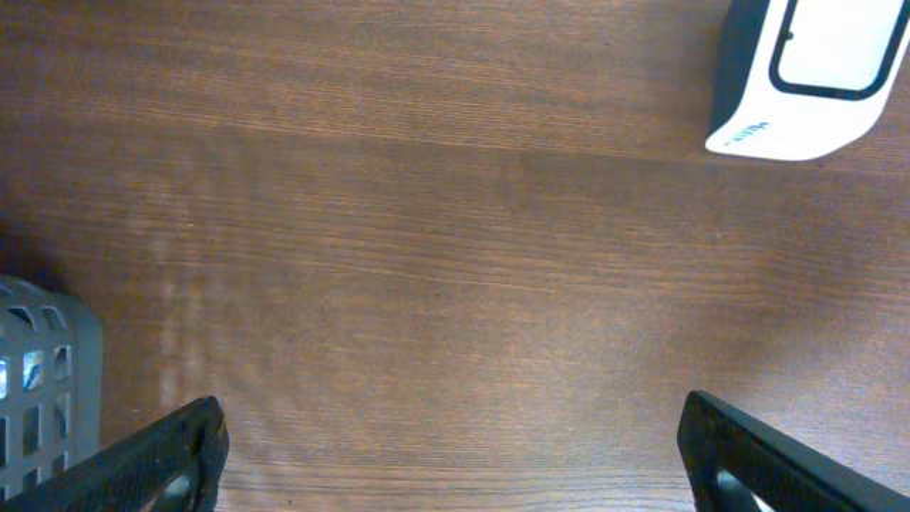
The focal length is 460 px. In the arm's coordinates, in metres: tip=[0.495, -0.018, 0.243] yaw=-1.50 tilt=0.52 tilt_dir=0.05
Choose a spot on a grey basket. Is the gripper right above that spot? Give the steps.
Grey basket: at (49, 324)
Going straight down, the gripper lands at: (451, 324)
Offset right in the image ≈ -0.255 m
Offset up in the image ≈ 0.002 m
Image right, in the arm's axes = (cos(yaw), sin(yaw)) = (cos(-1.50), sin(-1.50)) = (0.071, -0.997)
Image up, in the arm's axes = (-sin(yaw), cos(yaw)) = (0.997, 0.071)
Move = offset right × image right + offset up × image up = -0.255 × (0.071, -0.997) + 0.002 × (0.997, 0.071) = (-0.016, 0.254) m
New position = tip + move = (0.495, -0.018) + (-0.016, 0.254) = (0.479, 0.236) m
Distance to move = √((-0.016)² + 0.254²) = 0.255 m
Lined up (within 0.02 m)? 0.255 ≥ 0.02, so no
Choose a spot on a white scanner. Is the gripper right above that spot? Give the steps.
White scanner: at (811, 50)
Going straight down, the gripper lands at: (451, 324)
Offset right in the image ≈ 0.223 m
Offset up in the image ≈ 0.177 m
Image right, in the arm's axes = (cos(yaw), sin(yaw)) = (cos(-1.50), sin(-1.50)) = (0.071, -0.997)
Image up, in the arm's axes = (-sin(yaw), cos(yaw)) = (0.997, 0.071)
Move = offset right × image right + offset up × image up = 0.223 × (0.071, -0.997) + 0.177 × (0.997, 0.071) = (0.192, -0.210) m
New position = tip + move = (0.495, -0.018) + (0.192, -0.210) = (0.687, -0.228) m
Distance to move = √(0.192² + (-0.210)²) = 0.285 m
Lined up (within 0.02 m)? 0.285 ≥ 0.02, so no
